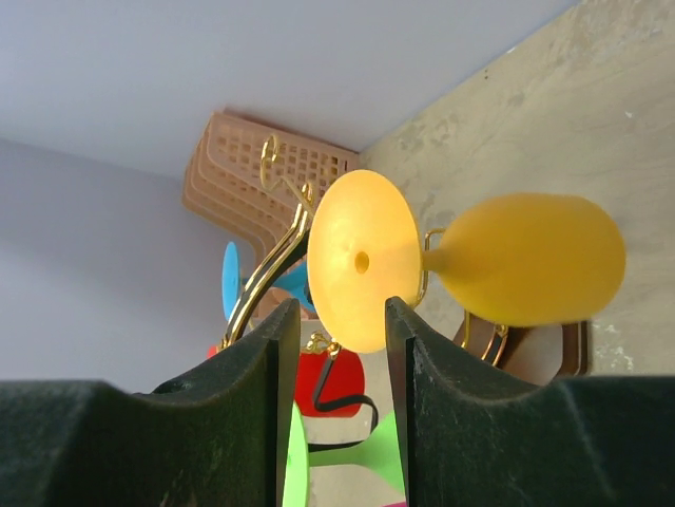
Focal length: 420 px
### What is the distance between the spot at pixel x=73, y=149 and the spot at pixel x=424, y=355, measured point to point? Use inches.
It comes to 40.0 inches.

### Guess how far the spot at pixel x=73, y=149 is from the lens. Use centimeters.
Looks like 87.2 centimeters.

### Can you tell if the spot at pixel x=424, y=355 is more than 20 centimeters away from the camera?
no

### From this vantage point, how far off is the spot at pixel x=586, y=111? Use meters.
It's roughly 0.387 meters from the lens.

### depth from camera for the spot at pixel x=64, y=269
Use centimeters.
It's 86.0 centimeters away.

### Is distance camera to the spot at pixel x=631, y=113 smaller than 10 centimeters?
no

